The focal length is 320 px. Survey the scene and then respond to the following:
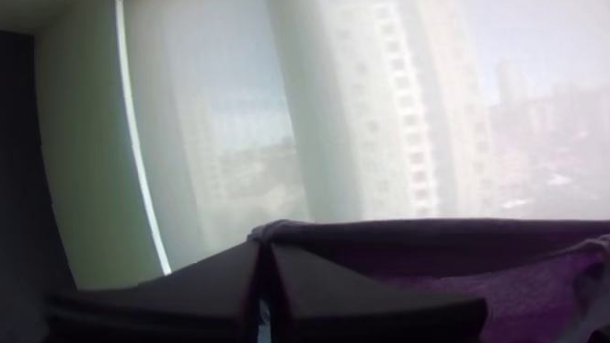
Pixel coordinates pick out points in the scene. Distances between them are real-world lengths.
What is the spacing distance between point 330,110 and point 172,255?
662mm

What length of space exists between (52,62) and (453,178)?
1.457 meters

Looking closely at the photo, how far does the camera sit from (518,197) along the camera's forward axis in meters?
0.733

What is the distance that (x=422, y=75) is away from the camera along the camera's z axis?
28.94 inches

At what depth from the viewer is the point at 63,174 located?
0.977 m

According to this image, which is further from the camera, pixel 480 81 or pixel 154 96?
pixel 154 96

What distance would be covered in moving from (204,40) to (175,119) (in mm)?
247

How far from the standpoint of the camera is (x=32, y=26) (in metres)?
0.840

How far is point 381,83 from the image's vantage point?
75.7cm

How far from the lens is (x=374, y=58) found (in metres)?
0.749

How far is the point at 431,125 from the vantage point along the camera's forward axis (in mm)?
752

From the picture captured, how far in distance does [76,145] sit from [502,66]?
1.395 metres

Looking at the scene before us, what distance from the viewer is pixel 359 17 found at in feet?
2.416

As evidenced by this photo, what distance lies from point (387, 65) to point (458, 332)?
782 mm

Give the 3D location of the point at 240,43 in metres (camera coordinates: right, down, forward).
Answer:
(-0.167, -0.346, 0.797)

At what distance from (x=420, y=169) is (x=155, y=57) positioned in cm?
82.0

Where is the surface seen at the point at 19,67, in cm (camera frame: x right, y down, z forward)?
(-117.6, -44.0, 87.1)

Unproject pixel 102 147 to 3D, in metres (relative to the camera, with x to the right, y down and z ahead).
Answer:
(-0.684, -0.080, 0.920)

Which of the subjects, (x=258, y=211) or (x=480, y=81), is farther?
(x=258, y=211)

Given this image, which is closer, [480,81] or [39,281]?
[480,81]

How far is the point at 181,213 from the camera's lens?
905 millimetres
